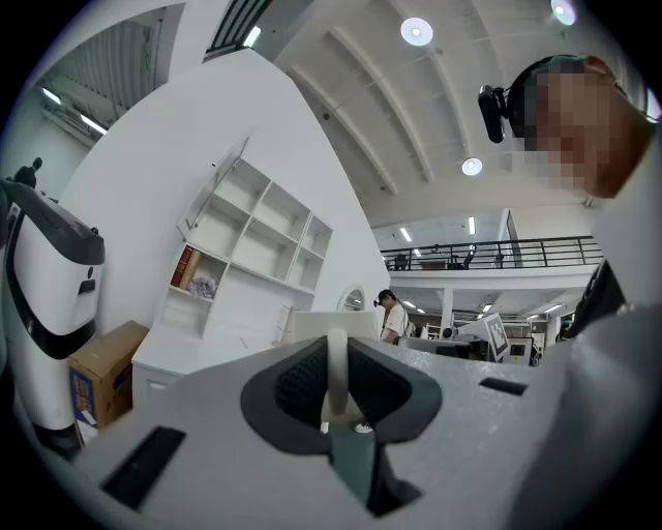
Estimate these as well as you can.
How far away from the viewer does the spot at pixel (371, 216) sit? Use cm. 539.2 cm.
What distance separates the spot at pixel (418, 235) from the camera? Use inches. Approximately 207.6 in.
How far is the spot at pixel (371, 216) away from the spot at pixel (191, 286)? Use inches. I'd say 216.8 in.
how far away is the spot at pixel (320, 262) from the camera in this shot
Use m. Looks like 1.366 m.
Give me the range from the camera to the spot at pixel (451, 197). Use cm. Around 411.8 cm.
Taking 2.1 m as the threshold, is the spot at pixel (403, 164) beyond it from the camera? yes
